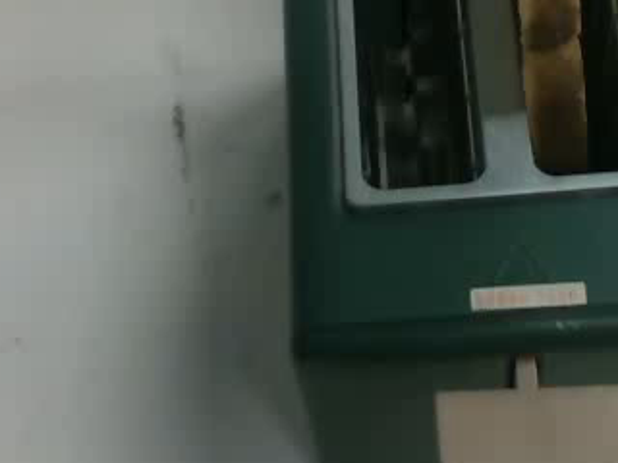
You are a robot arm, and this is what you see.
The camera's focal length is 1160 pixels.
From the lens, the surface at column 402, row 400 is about 33.0 centimetres away.
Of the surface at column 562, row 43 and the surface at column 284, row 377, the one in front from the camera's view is the surface at column 562, row 43.
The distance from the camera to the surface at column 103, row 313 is 48.5 centimetres.
